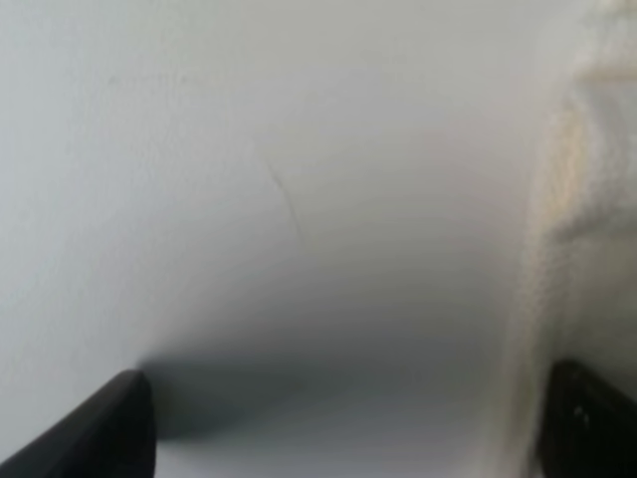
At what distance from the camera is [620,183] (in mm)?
94

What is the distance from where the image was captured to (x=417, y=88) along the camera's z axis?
99 millimetres

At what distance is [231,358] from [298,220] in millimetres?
30

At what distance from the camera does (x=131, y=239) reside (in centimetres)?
10.7

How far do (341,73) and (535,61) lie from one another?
0.031 meters

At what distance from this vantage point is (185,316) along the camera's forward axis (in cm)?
11.1

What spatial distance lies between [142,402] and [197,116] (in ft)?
0.160

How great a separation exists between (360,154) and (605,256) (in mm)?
44

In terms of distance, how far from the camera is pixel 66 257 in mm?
108

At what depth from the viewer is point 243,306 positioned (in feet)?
0.363

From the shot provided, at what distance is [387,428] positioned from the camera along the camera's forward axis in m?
0.119

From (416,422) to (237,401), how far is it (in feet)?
0.115

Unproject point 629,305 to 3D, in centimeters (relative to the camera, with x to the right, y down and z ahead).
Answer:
(5.3, 1.2, 10.3)

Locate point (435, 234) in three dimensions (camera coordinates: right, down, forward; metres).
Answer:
(0.021, 0.000, 0.106)

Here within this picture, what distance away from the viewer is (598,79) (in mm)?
96

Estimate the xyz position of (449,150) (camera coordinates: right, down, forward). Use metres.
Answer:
(0.022, -0.014, 0.102)

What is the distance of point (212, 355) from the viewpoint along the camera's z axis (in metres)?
0.114
